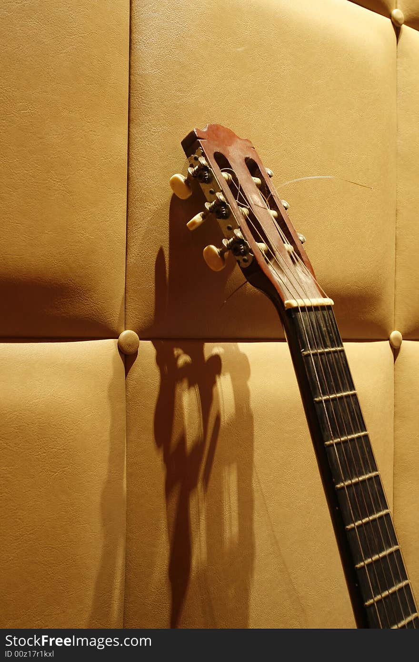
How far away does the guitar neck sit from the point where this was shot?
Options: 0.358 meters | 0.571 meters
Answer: 0.571 meters
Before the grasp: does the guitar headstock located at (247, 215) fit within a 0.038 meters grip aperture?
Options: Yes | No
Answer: No
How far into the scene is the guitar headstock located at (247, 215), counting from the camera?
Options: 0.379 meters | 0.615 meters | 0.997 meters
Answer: 0.615 meters
